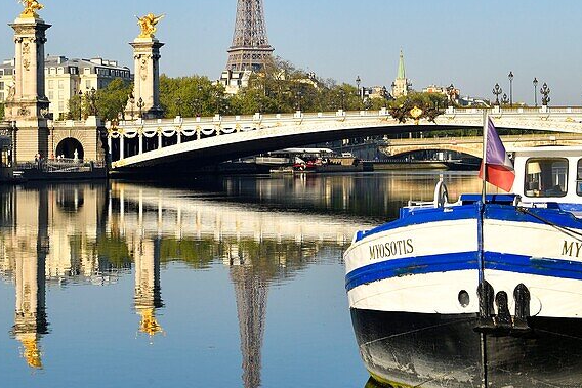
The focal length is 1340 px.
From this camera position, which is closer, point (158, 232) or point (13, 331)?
point (13, 331)

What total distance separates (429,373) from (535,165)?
6.18 meters

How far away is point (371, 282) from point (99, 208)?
56.6 m

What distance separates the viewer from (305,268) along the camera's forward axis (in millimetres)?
43232

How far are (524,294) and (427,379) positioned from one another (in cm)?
238

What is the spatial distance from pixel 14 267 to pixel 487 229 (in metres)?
27.2

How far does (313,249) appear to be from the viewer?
1980 inches

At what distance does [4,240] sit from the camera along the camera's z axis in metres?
53.3

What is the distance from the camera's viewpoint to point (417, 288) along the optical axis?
19.9 metres

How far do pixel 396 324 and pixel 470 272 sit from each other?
1.88m

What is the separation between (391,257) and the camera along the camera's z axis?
20246 millimetres

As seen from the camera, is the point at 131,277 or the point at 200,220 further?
the point at 200,220

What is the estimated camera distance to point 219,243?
53.0 m

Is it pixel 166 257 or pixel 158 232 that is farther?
pixel 158 232

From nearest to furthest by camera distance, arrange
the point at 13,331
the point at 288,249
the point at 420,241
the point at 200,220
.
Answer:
the point at 420,241
the point at 13,331
the point at 288,249
the point at 200,220

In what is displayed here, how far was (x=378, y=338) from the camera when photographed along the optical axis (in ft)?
70.0

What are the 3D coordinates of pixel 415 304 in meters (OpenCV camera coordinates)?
(1.84, 1.64, 19.96)

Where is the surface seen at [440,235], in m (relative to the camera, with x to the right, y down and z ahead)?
(2.14, 0.60, 19.35)

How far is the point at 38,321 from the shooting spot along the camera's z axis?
31.5 metres

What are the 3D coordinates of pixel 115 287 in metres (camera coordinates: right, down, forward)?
(-5.02, 2.66, 38.36)

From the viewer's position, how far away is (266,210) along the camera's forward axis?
7584cm

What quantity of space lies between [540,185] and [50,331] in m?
11.7

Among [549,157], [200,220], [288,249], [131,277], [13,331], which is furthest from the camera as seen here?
[200,220]
